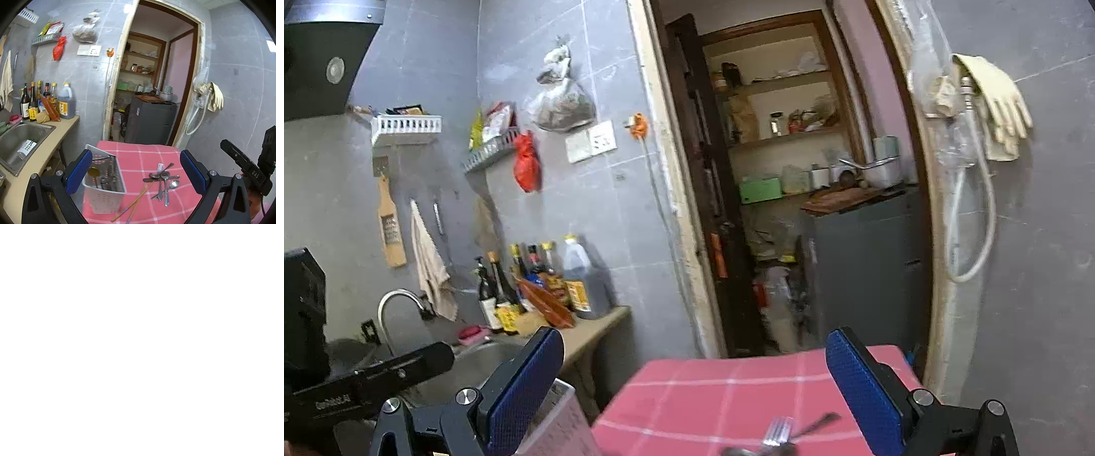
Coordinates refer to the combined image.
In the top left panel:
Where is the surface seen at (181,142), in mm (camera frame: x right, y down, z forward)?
(465, 238, 1022)

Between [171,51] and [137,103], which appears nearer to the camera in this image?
[137,103]

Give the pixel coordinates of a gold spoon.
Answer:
(93, 171)

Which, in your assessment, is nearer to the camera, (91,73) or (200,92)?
(91,73)

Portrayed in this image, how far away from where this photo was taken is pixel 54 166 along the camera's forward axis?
23.55 inches

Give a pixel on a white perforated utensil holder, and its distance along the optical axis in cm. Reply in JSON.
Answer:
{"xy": [104, 194], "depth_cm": 14.5}

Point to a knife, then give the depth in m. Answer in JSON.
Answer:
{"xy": [148, 180], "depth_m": 0.346}

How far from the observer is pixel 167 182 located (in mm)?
343

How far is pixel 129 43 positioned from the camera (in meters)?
1.641

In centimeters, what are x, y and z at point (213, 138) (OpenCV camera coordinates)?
(64.0, 15.5, 71.1)

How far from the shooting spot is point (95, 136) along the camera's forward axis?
2.705 ft

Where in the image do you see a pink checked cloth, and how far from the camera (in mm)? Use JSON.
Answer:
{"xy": [143, 155], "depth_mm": 464}

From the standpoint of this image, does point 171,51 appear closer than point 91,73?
No

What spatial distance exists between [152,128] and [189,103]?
0.586 meters

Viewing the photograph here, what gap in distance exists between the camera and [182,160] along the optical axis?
10.2cm

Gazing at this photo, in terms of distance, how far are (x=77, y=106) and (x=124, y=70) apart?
1.417 m

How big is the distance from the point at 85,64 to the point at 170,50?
167.7 cm

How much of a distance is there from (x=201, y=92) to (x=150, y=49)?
1.634m

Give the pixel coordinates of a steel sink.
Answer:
[20, 143]

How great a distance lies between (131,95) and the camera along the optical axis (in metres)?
2.042

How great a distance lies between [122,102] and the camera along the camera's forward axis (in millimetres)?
2032

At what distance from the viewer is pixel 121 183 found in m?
0.183

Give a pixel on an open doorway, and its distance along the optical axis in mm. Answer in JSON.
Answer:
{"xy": [155, 77], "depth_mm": 1953}
